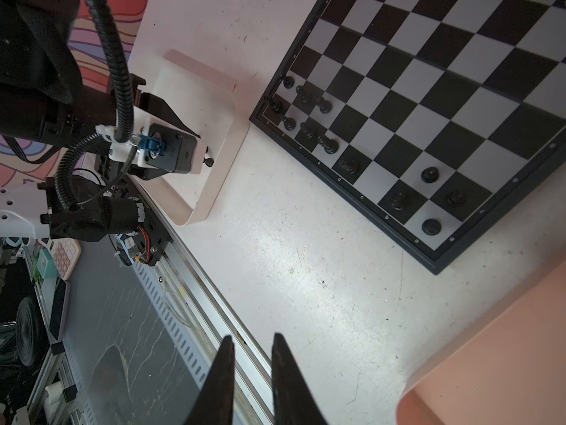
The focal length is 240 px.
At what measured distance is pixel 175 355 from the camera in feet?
1.22

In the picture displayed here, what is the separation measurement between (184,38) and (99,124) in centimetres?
28.9

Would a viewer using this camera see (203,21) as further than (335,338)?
Yes

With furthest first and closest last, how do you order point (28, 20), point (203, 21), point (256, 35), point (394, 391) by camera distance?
point (203, 21), point (256, 35), point (394, 391), point (28, 20)

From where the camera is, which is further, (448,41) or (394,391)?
(394,391)

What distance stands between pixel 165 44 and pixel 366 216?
1.526 ft

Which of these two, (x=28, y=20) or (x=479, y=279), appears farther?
(x=479, y=279)

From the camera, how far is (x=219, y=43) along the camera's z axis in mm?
359

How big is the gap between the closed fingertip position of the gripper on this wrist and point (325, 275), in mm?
190

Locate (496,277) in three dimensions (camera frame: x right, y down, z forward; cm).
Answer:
(16.6, 4.8, 21.4)

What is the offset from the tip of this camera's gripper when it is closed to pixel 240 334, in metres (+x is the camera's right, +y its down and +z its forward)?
(-0.048, 0.109, 0.233)

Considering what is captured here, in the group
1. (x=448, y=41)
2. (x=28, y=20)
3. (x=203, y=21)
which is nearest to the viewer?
(x=28, y=20)

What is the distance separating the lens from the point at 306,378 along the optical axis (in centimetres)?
27.7

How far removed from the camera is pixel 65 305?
1.819 ft

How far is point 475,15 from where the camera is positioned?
209mm

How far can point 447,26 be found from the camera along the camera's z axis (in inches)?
8.52

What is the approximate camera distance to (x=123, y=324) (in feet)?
1.45

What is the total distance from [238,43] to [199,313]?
384mm

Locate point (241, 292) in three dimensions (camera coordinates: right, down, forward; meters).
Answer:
(-0.060, 0.104, 0.323)

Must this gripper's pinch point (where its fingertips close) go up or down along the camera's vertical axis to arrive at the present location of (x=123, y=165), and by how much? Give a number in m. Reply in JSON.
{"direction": "up", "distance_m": 0.090}

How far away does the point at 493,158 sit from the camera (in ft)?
0.66

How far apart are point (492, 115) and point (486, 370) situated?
0.608ft

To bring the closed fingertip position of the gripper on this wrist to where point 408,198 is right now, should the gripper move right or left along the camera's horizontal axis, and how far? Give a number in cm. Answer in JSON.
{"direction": "right", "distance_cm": 12.1}

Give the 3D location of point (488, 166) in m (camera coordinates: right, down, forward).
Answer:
(0.151, -0.032, 0.202)

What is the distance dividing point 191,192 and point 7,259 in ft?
3.62

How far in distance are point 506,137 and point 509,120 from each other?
12 millimetres

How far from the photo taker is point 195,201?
1.203ft
